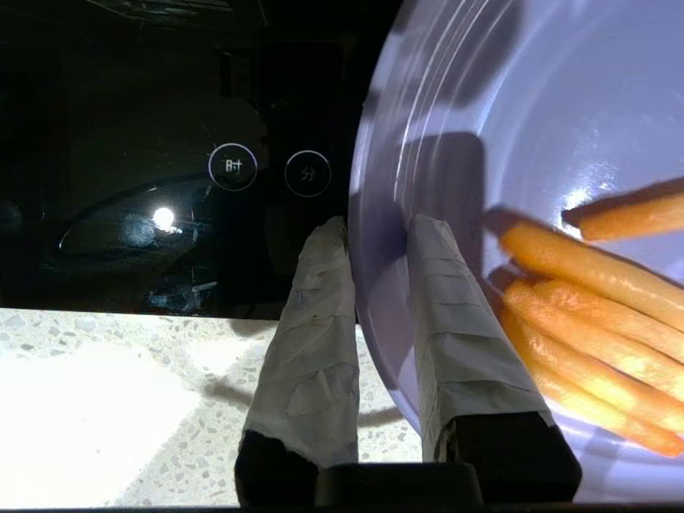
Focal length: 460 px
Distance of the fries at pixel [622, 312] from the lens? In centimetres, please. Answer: I'd estimate 14.3 centimetres.
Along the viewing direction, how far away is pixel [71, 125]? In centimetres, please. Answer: Approximately 11.4 centimetres.
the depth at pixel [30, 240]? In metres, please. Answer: Its depth is about 0.124 metres.
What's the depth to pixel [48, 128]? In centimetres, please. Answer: It's 11.4 centimetres away.
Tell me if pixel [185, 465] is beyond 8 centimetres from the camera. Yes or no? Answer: Yes.
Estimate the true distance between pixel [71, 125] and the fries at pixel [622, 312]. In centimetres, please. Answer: 16.5 centimetres or so.
